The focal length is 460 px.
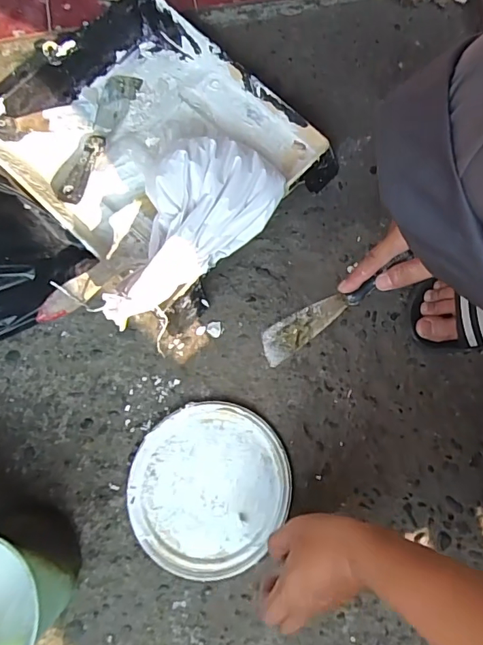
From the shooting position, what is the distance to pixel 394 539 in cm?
40.8

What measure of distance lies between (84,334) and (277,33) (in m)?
0.503

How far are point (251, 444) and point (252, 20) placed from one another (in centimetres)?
59.4

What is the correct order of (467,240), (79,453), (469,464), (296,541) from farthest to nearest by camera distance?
(79,453)
(469,464)
(296,541)
(467,240)

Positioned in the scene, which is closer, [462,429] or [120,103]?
[462,429]

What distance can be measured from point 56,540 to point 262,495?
22.6cm

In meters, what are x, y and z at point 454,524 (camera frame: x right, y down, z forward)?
(0.249, 0.227, 0.547)

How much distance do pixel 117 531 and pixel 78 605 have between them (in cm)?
7.8

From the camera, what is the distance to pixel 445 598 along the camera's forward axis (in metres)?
0.331

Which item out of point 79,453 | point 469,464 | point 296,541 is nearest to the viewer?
point 296,541

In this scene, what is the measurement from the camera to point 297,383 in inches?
22.69

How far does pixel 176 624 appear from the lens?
0.571 meters

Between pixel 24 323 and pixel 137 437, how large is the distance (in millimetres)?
189

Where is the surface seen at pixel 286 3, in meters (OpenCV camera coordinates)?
(0.065, -0.466, 0.606)

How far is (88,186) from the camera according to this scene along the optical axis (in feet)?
1.987

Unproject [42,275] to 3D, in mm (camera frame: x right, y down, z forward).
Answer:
(-227, -61, 568)

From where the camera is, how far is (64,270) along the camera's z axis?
0.581 metres

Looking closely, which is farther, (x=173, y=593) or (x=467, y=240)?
(x=173, y=593)

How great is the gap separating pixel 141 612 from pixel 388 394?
361mm

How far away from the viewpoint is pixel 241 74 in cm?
55.4

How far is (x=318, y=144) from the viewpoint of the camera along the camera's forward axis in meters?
0.541

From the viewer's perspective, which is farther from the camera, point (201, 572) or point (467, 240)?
point (201, 572)

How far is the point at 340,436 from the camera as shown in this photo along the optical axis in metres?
0.565
